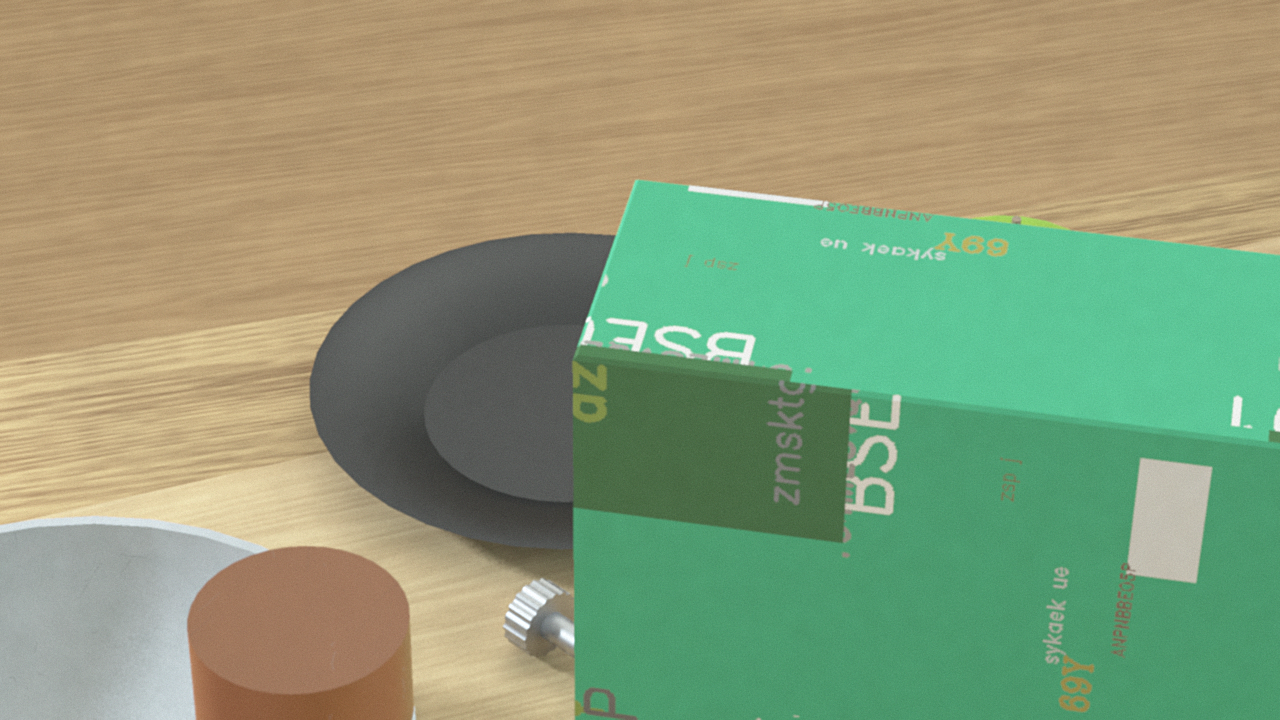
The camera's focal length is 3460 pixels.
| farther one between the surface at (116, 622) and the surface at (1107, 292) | surface at (116, 622) |
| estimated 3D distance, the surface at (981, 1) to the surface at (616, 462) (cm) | 227.1 |
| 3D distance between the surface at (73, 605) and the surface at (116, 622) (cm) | 1.2 |
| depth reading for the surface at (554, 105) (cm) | 275.7 |
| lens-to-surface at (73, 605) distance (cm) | 88.2 |
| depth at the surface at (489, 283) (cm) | 101.5 |
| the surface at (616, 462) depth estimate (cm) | 65.8 |
